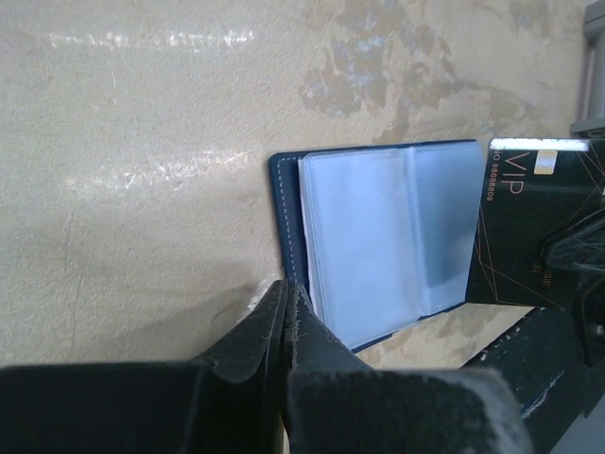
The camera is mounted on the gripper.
(1) Estimate depth: the black credit card near (529, 227). I need it in inches. Return JSON.
Solution: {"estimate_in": 6.9}
(2) pixel (483, 379) or pixel (21, 48) nearer to camera
Return JSON.
Solution: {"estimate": "pixel (483, 379)"}
(3) distance from camera to pixel (434, 313), in inches? Return JSON.
Solution: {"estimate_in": 8.6}
(4) Give the 3D distance separating pixel (355, 215) and the black credit card near (529, 227). I need it in inches. Return JSON.
Solution: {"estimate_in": 3.3}
(5) In this picture, how far from the camera is pixel (83, 275), in inches? Return JSON.
Solution: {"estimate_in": 5.0}
(6) Is pixel (8, 251) or is pixel (355, 215) the farther one from the camera? Return JSON.
Solution: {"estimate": "pixel (355, 215)"}
(7) I'd like to know the distance between pixel (483, 379) and pixel (8, 251). I need it in inches. Return JSON.
Solution: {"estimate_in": 5.4}
(8) Depth reading at pixel (130, 191), in inches? Return JSON.
Solution: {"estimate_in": 5.3}
